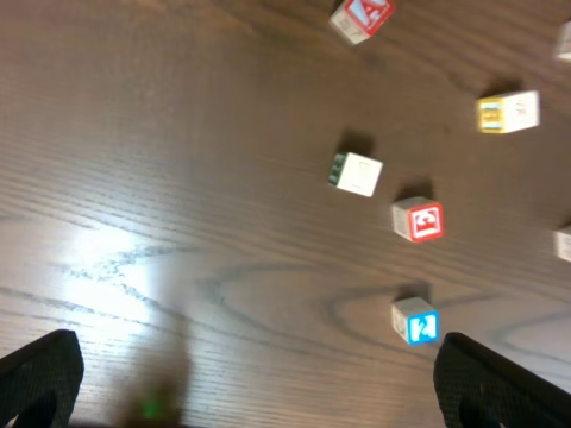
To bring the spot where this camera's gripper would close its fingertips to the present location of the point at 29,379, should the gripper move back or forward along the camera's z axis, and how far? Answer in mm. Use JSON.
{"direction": "back", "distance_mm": 24}

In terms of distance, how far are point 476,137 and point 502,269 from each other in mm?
138

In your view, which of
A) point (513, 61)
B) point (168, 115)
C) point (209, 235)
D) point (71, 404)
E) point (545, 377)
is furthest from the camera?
point (545, 377)

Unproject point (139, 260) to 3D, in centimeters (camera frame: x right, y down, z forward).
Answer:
(-12.6, 4.0, 32.3)

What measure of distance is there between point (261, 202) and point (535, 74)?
27.2cm

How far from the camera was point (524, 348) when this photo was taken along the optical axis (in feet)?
1.41

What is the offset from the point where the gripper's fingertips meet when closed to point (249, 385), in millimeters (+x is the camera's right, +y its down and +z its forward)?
(-27, 133, 278)

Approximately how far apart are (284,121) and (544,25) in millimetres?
243

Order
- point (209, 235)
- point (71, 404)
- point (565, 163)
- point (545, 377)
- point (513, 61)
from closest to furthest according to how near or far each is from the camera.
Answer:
point (71, 404), point (209, 235), point (513, 61), point (565, 163), point (545, 377)

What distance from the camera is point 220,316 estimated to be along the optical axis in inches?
13.81

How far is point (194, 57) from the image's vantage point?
0.973 ft

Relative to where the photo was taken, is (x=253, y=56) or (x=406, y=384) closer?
(x=253, y=56)

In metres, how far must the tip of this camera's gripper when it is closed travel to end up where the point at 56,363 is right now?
0.04

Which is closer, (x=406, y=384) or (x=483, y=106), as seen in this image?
(x=483, y=106)

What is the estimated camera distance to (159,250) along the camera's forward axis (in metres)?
0.33

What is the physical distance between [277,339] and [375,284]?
0.11 m

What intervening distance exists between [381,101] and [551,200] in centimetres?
20.4

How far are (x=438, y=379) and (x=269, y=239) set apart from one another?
25.1cm

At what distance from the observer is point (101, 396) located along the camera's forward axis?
34.4cm

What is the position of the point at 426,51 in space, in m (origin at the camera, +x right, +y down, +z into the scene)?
(0.118, -0.137, 0.335)

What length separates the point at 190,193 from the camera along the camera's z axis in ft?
1.05

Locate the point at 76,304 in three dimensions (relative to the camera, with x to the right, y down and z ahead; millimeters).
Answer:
(-181, 79, 320)

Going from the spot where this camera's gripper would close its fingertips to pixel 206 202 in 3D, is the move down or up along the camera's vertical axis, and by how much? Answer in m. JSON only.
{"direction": "up", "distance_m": 0.043}

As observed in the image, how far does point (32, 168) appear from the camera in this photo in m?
0.29

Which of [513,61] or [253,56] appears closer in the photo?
[253,56]

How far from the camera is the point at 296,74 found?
1.038 ft

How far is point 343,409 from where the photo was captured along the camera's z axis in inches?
15.82
